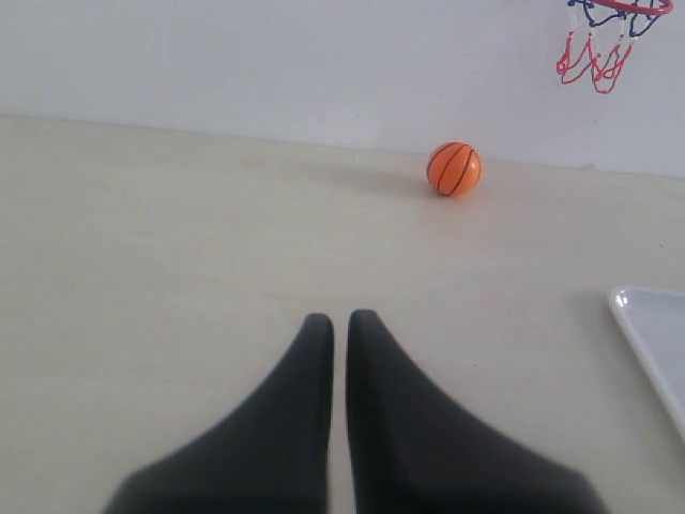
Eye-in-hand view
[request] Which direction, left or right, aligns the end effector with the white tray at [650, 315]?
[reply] Right for the white tray.
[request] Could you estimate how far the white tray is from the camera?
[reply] About 447 millimeters from the camera.
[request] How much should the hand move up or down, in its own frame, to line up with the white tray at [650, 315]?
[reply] The gripper should go 150 millimeters down.
